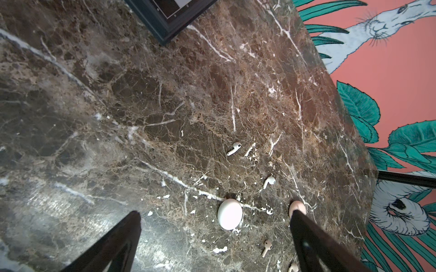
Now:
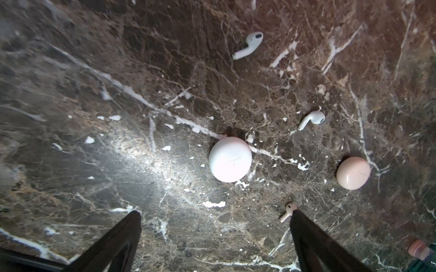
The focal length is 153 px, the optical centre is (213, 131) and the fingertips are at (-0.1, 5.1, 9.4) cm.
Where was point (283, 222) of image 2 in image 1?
[264, 257]
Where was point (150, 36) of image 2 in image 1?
[188, 149]
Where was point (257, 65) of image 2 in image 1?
[238, 156]
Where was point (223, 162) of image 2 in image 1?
[226, 216]
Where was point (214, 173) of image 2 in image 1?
[220, 225]
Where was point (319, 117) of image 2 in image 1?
[272, 180]
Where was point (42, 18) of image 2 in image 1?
[139, 148]
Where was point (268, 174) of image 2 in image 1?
[250, 221]
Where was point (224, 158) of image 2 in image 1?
[227, 213]
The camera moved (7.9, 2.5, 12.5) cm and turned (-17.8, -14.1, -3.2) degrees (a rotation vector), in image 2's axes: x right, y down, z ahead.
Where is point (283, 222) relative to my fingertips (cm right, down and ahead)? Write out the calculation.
Match in image 1: (264, 257)
Lens distortion: small, but non-square pixels can throw off triangulation
Estimated depth ≈ 24.1 cm
Right of the camera ≈ 11.0 cm
Down from the camera ≈ 13.5 cm
Offset = (right, down, depth) - fingertips = (11.0, 13.5, 24.1) - (-0.1, 5.1, 9.4) = (11.1, 8.4, 14.7) cm
Between the fingers? no
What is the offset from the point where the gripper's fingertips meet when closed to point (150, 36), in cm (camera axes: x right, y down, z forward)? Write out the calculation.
Match in image 1: (188, 149)
Lens distortion: small
Corrected for the turn = (188, 149) rotated by (17.8, 14.1, 3.2) degrees = (226, 100)
Parallax in x = 226 - 150 = 76 px
Pixels from centre = 226 - 213 = 13 px
Depth = (focal length * move right - pixels from centre * move ahead) / parallax = (153 * 7.9 - 13 * 12.5) / 76 = (1208.7 - 162.5) / 76 = 1046.2 / 76 = 13.8 cm
Right of the camera ≈ -5.7 cm
Down from the camera ≈ -8.0 cm
Offset = (right, down, depth) - fingertips = (-5.7, -8.0, 13.8) - (-0.1, 5.1, 9.4) = (-5.6, -13.1, 4.4) cm
Between the fingers? no
